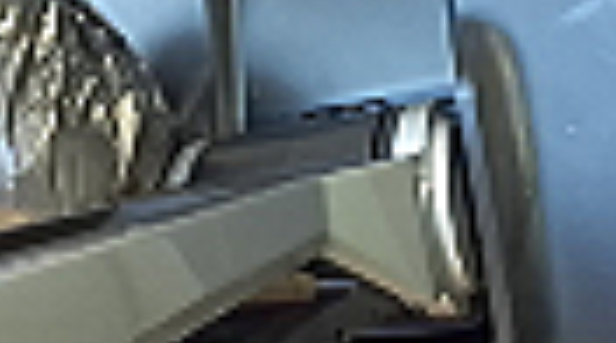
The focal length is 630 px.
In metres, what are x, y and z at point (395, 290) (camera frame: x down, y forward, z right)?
(0.055, 0.295, 0.041)

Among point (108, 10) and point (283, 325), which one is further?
point (108, 10)

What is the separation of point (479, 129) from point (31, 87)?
0.795 feet

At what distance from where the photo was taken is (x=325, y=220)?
252 mm

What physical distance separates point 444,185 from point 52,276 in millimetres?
227

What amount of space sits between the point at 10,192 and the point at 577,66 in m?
0.315

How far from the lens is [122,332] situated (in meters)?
0.149

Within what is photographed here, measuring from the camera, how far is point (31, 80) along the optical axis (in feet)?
1.097

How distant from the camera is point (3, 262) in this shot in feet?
0.474

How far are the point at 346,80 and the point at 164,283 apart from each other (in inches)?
12.74

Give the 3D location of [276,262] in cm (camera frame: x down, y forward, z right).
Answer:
(3.0, 21.8, -1.0)

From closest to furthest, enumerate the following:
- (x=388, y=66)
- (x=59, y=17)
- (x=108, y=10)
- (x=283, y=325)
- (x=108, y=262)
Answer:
(x=108, y=262), (x=283, y=325), (x=59, y=17), (x=388, y=66), (x=108, y=10)

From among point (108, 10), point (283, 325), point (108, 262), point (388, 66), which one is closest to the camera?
point (108, 262)

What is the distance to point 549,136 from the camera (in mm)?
368

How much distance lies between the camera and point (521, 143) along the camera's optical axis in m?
0.374

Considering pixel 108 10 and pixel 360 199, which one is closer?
pixel 360 199

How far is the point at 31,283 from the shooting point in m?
0.130

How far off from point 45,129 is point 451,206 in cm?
20.9

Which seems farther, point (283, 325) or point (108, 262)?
point (283, 325)

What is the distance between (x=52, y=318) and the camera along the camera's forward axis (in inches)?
5.25

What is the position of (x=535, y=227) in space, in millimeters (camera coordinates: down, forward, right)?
(33, 369, 135)

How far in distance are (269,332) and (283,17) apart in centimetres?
31.6

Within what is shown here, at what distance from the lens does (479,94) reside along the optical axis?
383 mm
